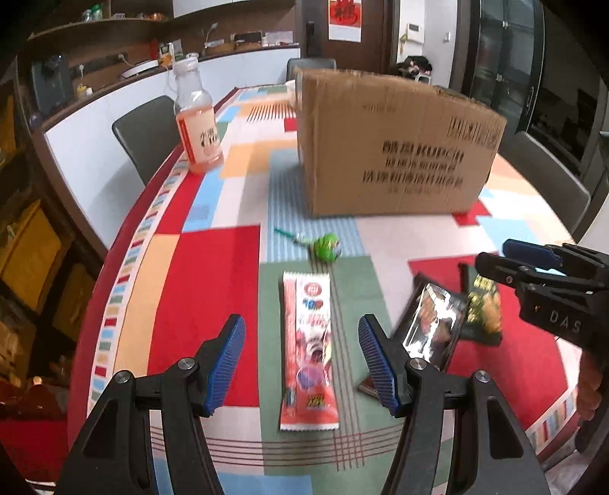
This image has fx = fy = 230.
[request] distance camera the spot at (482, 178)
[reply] 21.6 centimeters
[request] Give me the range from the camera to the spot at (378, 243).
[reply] 23.7 centimeters
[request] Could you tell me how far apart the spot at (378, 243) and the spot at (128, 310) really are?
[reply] 26.9 centimeters
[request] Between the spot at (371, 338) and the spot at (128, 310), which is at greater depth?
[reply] the spot at (128, 310)
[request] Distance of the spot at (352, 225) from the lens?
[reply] 25.4 centimeters
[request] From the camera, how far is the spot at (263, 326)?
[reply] 18.3 centimeters
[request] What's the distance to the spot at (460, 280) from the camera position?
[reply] 20.5 centimeters
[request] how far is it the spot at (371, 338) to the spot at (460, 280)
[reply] 17.3 centimeters
